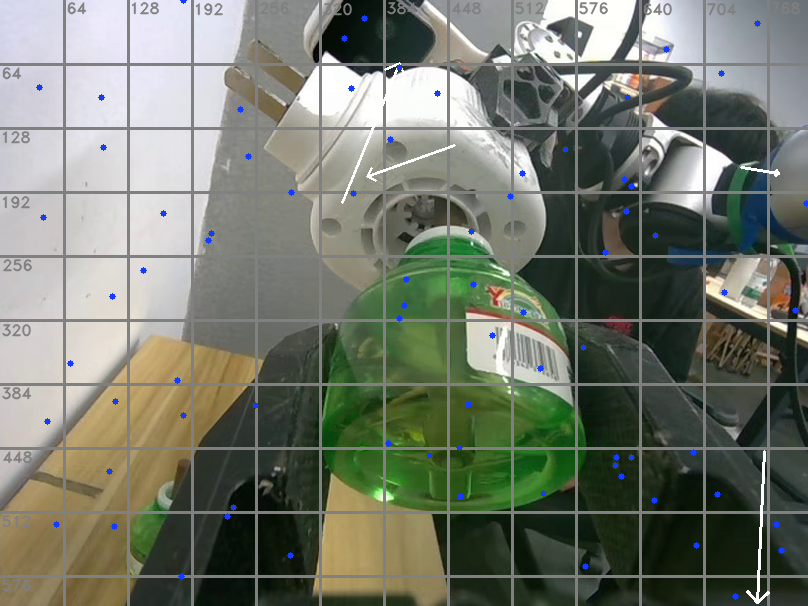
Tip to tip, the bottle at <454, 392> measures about 53 mm.
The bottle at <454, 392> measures 37 mm across.
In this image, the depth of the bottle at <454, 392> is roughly 64 mm.
